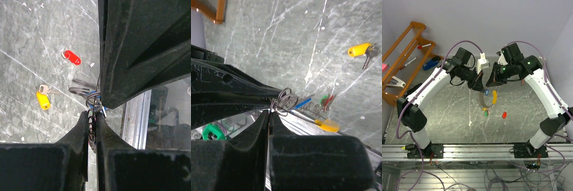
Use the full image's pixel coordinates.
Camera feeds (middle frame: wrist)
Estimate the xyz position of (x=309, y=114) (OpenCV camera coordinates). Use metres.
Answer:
(0.073, 0.060, 0.502)

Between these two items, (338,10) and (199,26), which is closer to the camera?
(338,10)

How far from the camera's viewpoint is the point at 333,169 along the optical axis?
0.100 ft

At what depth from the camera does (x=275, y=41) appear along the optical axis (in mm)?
466

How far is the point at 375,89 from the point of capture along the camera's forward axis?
369mm

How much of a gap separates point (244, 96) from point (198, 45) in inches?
27.21

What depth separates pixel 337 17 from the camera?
35.4 cm

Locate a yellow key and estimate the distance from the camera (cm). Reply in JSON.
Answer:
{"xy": [359, 50], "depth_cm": 35.2}

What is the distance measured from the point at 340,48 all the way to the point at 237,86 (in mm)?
313

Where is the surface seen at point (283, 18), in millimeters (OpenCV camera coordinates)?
(-10, -210, 426)

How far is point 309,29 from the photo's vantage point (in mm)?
399

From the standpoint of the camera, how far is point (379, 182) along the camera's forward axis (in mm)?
444

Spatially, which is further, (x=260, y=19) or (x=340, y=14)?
(x=260, y=19)

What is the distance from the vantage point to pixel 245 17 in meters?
0.49

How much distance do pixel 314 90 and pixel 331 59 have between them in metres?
0.10

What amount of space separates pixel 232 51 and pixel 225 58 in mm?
64

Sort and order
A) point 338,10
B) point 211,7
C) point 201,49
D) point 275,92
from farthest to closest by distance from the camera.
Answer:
1. point 211,7
2. point 338,10
3. point 275,92
4. point 201,49

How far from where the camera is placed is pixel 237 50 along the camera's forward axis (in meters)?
0.57
